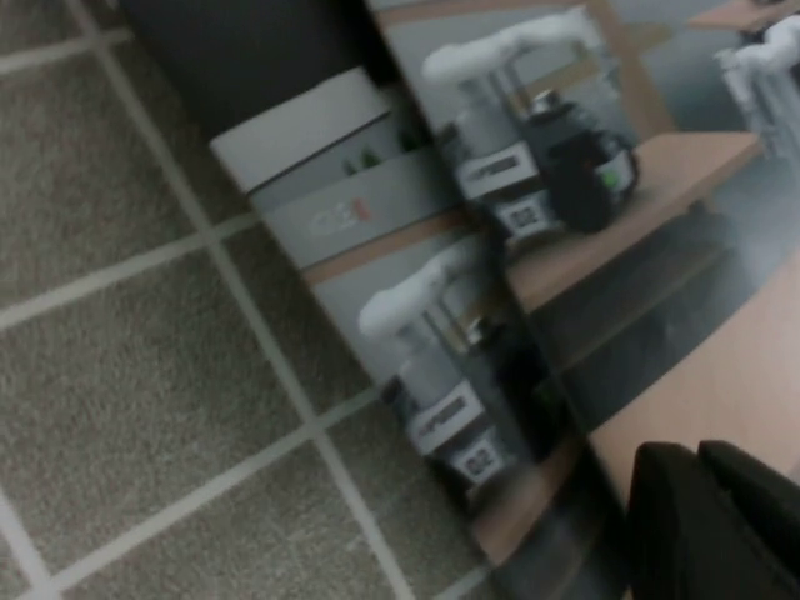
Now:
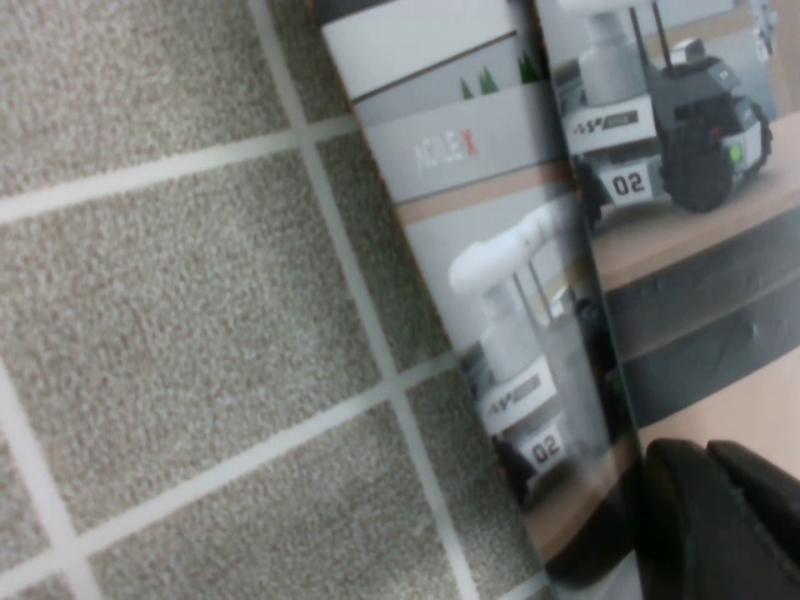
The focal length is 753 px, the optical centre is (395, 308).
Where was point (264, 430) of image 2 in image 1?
[201, 477]
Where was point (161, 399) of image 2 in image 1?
[109, 462]
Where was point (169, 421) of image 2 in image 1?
[118, 479]
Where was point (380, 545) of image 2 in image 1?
[317, 562]
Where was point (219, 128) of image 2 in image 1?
[136, 242]
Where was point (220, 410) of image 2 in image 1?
[161, 466]
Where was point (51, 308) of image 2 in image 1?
[13, 402]
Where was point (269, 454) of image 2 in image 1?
[207, 496]
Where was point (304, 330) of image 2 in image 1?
[228, 392]
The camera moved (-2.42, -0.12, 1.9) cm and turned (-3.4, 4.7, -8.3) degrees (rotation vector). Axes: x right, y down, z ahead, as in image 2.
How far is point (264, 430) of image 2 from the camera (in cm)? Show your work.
Same point in image 1: (201, 477)
Lens distortion: small
With the camera's turn undone = (201, 477) rotated by (3.4, -4.7, 8.3) degrees = (116, 400)
Shift in x = 116 − 264 = -148 px
Pixels from centre = 116 − 395 = -279 px
Depth = (focal length × move right − pixels from centre × move ahead) ÷ shift = (753 × (-2.42) − (-279) × 1.9) ÷ (-148) = (-1822.26 − (-530.1)) ÷ (-148) = -1292.16 ÷ (-148) = 8.7 cm
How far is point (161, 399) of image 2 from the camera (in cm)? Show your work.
Same point in image 1: (109, 462)
Lens distortion: small
With the camera's turn undone = (109, 462) rotated by (3.4, -4.7, 8.3) degrees = (22, 372)
Shift in x = 22 − 161 = -139 px
Pixels from centre = 22 − 395 = -373 px
Depth = (focal length × move right − pixels from centre × move ahead) ÷ shift = (753 × (-2.42) − (-373) × 1.9) ÷ (-139) = (-1822.26 − (-708.7)) ÷ (-139) = -1113.56 ÷ (-139) = 8.0 cm
